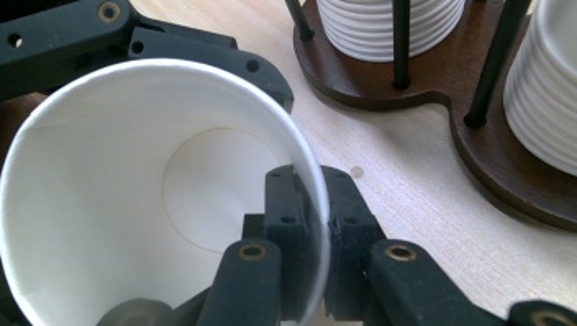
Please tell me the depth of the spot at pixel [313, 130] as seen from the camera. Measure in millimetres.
195 millimetres.

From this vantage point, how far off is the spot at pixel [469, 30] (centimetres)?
18.2 centimetres.

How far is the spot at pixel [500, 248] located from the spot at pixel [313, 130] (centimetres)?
10.2 centimetres.

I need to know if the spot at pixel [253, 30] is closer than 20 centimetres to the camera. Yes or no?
No.

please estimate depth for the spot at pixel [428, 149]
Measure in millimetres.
172 millimetres.

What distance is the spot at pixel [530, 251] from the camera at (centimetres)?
14.3 centimetres.

